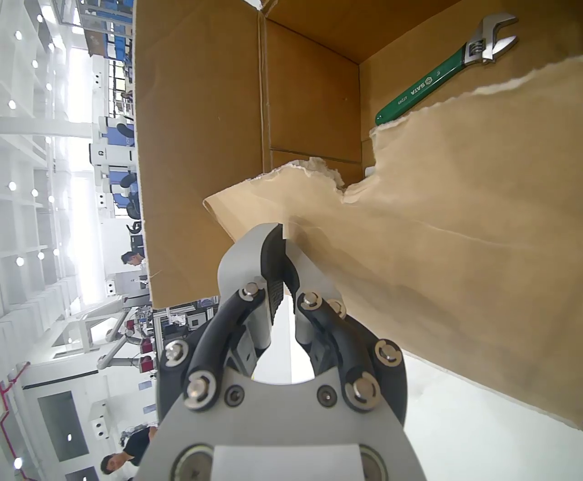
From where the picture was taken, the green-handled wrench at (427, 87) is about 224 mm away.
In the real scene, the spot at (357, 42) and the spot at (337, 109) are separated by 85 mm, point to point.
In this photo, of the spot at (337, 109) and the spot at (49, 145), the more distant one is the spot at (49, 145).
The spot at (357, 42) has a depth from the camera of 267 mm.
